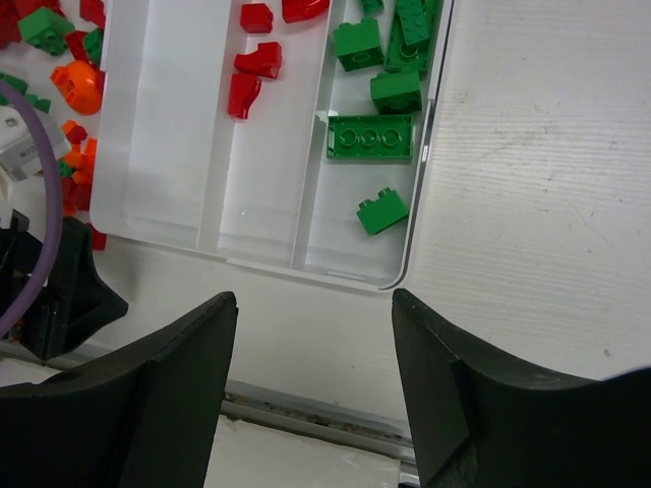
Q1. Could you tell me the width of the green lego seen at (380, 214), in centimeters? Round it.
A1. I'd put it at 2 cm.

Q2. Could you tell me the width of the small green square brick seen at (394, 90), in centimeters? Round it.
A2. I'd put it at 3 cm.

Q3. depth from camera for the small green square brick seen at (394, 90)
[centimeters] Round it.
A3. I'd estimate 26 cm.

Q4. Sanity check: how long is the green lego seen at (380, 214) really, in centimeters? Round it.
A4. It measures roughly 3 cm.

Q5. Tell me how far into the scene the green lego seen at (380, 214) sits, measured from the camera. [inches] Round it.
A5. 11 in or so.

